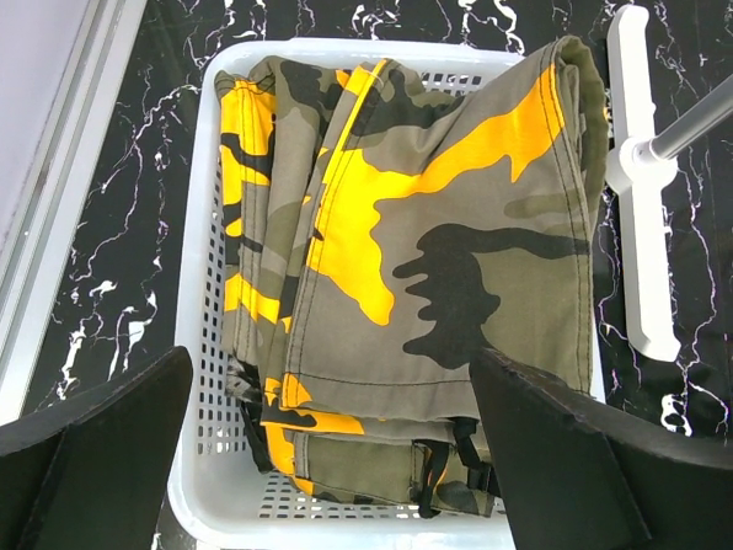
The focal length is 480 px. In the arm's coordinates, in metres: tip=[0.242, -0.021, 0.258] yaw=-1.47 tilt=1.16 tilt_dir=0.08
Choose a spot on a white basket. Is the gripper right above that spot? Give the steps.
White basket: pixel (231, 506)
Spot straight below the gripper: (323, 400)
Gap right in the picture ≈ -0.052 m
Gap up in the picture ≈ -0.061 m
Picture right, in the arm's axes = (cos(yaw), sin(yaw)) = (cos(-1.47), sin(-1.47)) = (0.101, -0.995)
Picture up, in the arm's axes = (-sin(yaw), cos(yaw)) = (0.995, 0.101)
Move = gap right * picture right + gap up * picture up = -0.052 * (0.101, -0.995) + (-0.061) * (0.995, 0.101) = (-0.066, 0.046) m
Target = tip + move = (0.242, -0.021) + (-0.066, 0.046) = (0.176, 0.025) m
Length of the move = sqrt((-0.066)^2 + 0.046^2) = 0.080 m
Lined up (within 0.02 m)? 0.080 >= 0.02, so no
